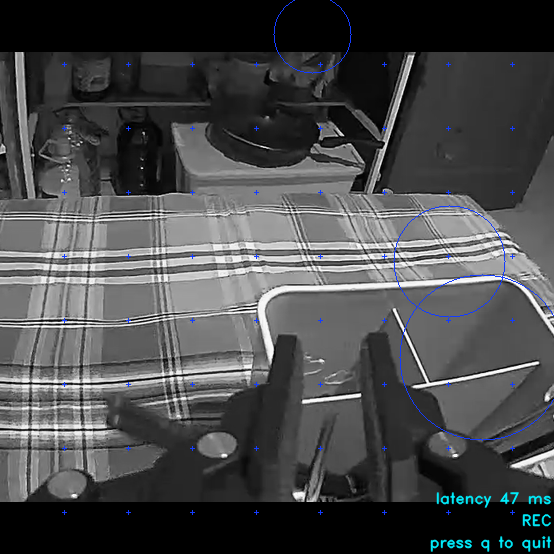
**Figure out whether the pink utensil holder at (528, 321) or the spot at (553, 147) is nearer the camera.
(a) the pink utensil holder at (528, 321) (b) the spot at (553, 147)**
(a) the pink utensil holder at (528, 321)

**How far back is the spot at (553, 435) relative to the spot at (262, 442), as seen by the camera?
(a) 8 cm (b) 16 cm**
(a) 8 cm

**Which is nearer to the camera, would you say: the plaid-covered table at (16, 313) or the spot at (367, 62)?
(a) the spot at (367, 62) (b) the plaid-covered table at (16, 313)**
(b) the plaid-covered table at (16, 313)

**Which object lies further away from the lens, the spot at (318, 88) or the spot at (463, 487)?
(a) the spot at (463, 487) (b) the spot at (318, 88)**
(b) the spot at (318, 88)

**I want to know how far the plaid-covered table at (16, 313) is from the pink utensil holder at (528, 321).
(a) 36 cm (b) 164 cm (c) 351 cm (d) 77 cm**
(a) 36 cm

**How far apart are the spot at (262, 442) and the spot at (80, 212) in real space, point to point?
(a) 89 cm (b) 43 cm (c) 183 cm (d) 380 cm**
(b) 43 cm

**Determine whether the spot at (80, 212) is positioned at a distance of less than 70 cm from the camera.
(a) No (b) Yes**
(b) Yes

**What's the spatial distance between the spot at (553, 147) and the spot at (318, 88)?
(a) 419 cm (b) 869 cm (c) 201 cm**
(c) 201 cm

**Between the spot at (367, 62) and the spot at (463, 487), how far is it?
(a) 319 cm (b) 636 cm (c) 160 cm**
(c) 160 cm

